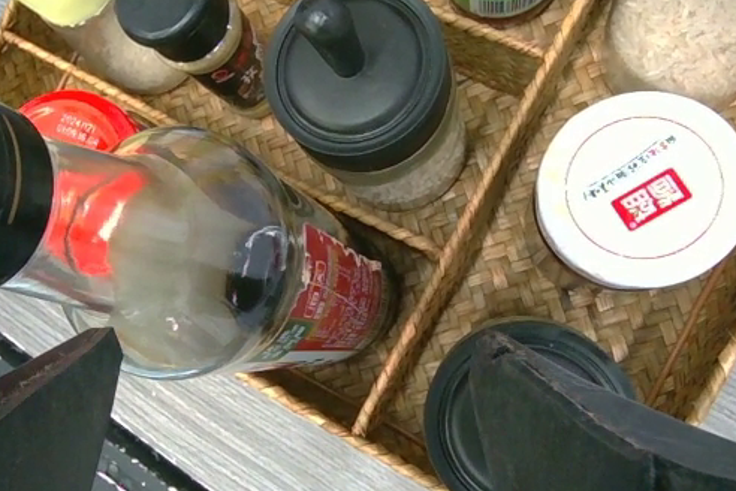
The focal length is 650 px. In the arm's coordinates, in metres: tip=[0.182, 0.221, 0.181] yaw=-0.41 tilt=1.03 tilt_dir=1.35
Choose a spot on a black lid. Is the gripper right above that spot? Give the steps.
Black lid: pixel (359, 83)
Where the gripper would land: (401, 342)
Error right in the picture ≈ 0.005 m (measured parallel to the ground, though from here the point appears left of the landing spot)
Error up in the picture ≈ 0.083 m
Picture right, in the arm's axes = (cos(yaw), sin(yaw)) = (cos(-0.41), sin(-0.41)) = (0.917, -0.399)
Picture up, in the arm's axes = (-sin(yaw), cos(yaw)) = (0.399, 0.917)
Move = error right × picture right + error up × picture up = 0.005 × (0.917, -0.399) + 0.083 × (0.399, 0.917) = (0.038, 0.074) m
Target = tip + move = (0.182, 0.221) + (0.038, 0.074) = (0.220, 0.295) m
Distance to move = √(0.038² + 0.074²) = 0.083 m
Lined up (within 0.02 m)? 0.083 ≥ 0.02, so no
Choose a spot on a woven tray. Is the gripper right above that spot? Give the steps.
Woven tray: pixel (461, 244)
Where the gripper would land: (401, 342)
Error right in the picture ≈ 0.033 m
Error up in the picture ≈ 0.038 m
Picture right, in the arm's axes = (cos(yaw), sin(yaw)) = (cos(-0.41), sin(-0.41)) = (0.917, -0.399)
Picture up, in the arm's axes = (-sin(yaw), cos(yaw)) = (0.399, 0.917)
Move = error right × picture right + error up × picture up = 0.033 × (0.917, -0.399) + 0.038 × (0.399, 0.917) = (0.045, 0.022) m
Target = tip + move = (0.182, 0.221) + (0.045, 0.022) = (0.227, 0.243) m
Distance to move = √(0.045² + 0.022²) = 0.050 m
Lined up (within 0.02 m)? 0.050 ≥ 0.02, so no
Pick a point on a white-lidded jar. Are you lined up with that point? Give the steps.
White-lidded jar: pixel (646, 169)
Where the gripper would land: (401, 342)
Error right in the picture ≈ 0.091 m
Error up in the picture ≈ 0.052 m
Picture right, in the arm's axes = (cos(yaw), sin(yaw)) = (cos(-0.41), sin(-0.41)) = (0.917, -0.399)
Picture up, in the arm's axes = (-sin(yaw), cos(yaw)) = (0.399, 0.917)
Move = error right × picture right + error up × picture up = 0.091 × (0.917, -0.399) + 0.052 × (0.399, 0.917) = (0.104, 0.011) m
Target = tip + move = (0.182, 0.221) + (0.104, 0.011) = (0.286, 0.232) m
Distance to move = √(0.104² + 0.011²) = 0.105 m
Lined up (within 0.02 m)? 0.105 ≥ 0.02, so no
